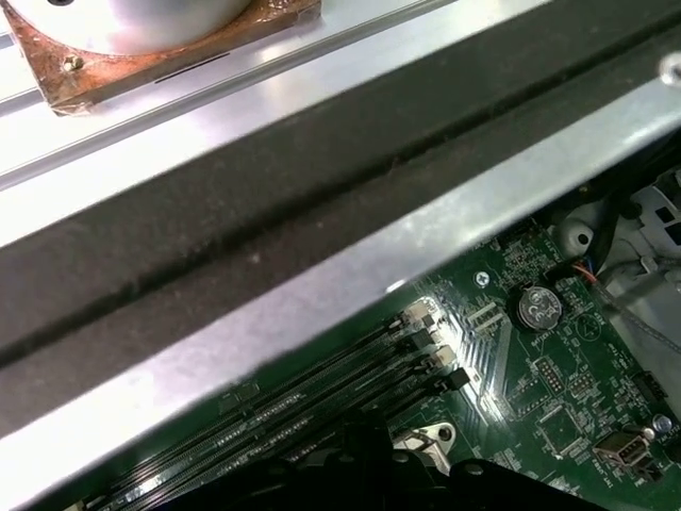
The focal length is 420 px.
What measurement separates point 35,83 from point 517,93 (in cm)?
26.4

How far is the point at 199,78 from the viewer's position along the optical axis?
0.755 ft

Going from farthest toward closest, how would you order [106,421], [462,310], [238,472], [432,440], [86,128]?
[86,128], [462,310], [432,440], [238,472], [106,421]

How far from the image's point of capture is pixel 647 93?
0.147 feet

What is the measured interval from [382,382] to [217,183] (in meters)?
0.156

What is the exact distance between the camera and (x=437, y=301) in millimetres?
191

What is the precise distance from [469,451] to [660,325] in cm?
12.4

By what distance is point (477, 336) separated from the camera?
0.188m

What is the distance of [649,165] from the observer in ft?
0.706

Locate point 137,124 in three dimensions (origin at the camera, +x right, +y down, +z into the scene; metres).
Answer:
(-0.107, -0.072, 0.220)

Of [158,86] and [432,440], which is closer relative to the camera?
[432,440]

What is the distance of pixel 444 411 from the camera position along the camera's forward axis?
7.02 inches

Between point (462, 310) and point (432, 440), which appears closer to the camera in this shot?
point (432, 440)

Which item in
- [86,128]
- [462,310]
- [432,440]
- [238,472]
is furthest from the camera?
[86,128]

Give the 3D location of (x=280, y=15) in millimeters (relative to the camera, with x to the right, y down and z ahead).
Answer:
(-34, -138, 235)

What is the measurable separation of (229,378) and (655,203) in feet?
0.833

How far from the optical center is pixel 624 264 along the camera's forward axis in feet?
0.732

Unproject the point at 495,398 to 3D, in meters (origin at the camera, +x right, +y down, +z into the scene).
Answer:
(0.067, 0.060, 0.182)

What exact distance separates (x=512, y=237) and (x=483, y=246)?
0.051 ft

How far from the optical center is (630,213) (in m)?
0.229

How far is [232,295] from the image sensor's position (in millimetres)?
34

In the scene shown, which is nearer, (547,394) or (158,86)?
(547,394)

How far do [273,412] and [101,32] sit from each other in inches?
8.02
